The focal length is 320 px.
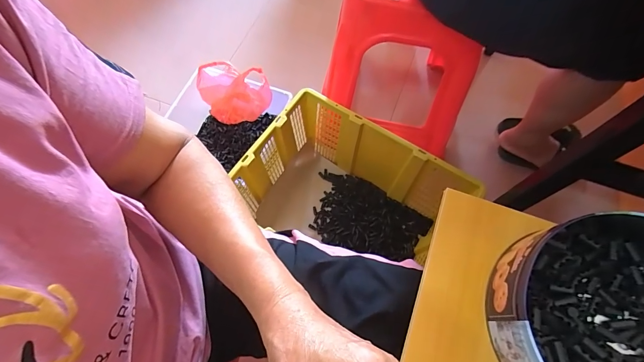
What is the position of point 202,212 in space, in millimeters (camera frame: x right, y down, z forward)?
(-108, 29, 293)

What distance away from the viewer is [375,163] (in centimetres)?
83.7

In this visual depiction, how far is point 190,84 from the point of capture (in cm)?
91.7

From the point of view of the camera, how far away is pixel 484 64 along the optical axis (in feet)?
3.70

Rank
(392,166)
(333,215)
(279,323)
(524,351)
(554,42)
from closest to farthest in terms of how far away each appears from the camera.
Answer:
(279,323) < (524,351) < (554,42) < (392,166) < (333,215)

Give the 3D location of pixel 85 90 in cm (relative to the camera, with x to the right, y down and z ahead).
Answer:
(-15.9, -6.1, 21.7)

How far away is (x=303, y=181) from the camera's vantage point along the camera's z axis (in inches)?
35.31

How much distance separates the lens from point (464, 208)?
0.36 meters

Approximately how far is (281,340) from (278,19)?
58.64 inches

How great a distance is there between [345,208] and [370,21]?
18.46 inches

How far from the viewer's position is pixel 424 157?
70.9cm

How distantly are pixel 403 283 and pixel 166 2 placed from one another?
193.2 centimetres

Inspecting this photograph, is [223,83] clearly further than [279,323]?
Yes

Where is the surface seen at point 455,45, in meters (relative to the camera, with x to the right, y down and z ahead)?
(0.249, -0.252, 0.603)

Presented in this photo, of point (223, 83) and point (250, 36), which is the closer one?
point (223, 83)

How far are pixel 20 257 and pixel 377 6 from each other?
626 millimetres

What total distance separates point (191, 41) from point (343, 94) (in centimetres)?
130.5

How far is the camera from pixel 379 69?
1.13m

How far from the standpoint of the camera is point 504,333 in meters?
0.28

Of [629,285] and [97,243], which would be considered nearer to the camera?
[97,243]

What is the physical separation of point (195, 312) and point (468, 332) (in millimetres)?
293

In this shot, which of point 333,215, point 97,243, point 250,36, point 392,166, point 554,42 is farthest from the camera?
point 250,36

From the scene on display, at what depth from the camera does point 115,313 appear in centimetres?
21.5
